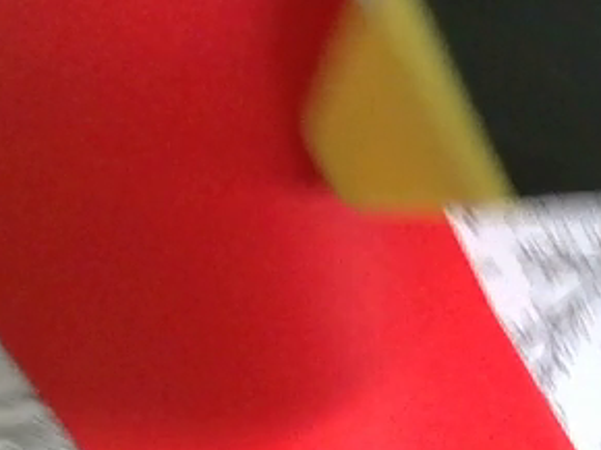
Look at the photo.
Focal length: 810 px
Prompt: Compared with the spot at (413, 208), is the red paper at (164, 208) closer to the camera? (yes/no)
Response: no

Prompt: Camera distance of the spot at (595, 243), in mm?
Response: ~219 millimetres

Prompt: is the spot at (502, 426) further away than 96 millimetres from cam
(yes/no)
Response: yes

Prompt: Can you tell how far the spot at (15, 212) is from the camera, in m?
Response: ~0.169 metres

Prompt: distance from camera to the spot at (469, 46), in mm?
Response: ~100 millimetres

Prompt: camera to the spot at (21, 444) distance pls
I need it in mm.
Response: ~165 millimetres

